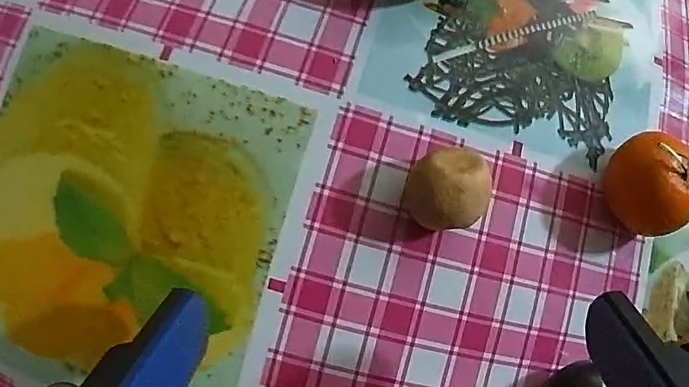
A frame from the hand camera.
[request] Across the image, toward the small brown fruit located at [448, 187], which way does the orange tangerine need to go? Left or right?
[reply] left
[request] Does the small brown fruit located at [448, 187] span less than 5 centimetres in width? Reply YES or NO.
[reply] YES
